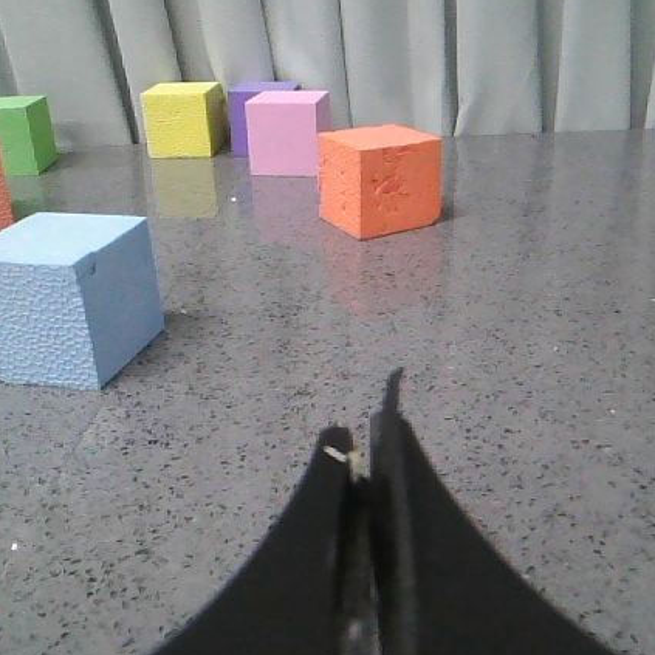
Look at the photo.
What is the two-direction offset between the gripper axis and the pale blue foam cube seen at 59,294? left: 126 mm and down: 49 mm
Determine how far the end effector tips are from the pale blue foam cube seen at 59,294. 238 mm
